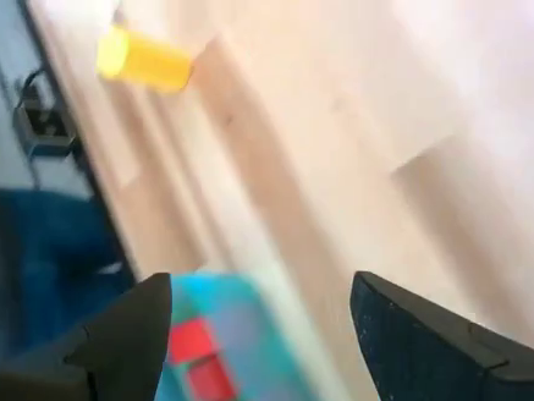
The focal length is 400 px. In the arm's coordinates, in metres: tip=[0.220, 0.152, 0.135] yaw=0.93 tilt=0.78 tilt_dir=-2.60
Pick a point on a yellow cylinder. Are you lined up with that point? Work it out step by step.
Yellow cylinder: at (136, 59)
Going straight down, the gripper lands at: (420, 243)
Offset right in the image ≈ -0.164 m
Offset up in the image ≈ 0.115 m
Image right, in the arm's axes = (cos(yaw), sin(yaw)) = (cos(0.93), sin(0.93)) = (0.598, 0.802)
Image up, in the arm's axes = (-sin(yaw), cos(yaw)) = (-0.802, 0.598)
Move = offset right × image right + offset up × image up = -0.164 × (0.598, 0.802) + 0.115 × (-0.802, 0.598) = (-0.190, -0.063) m
New position = tip + move = (0.220, 0.152) + (-0.190, -0.063) = (0.030, 0.089) m
Length of the move = √((-0.190)² + (-0.063)²) = 0.200 m
Lined up (within 0.02 m)? 0.200 ≥ 0.02, so no
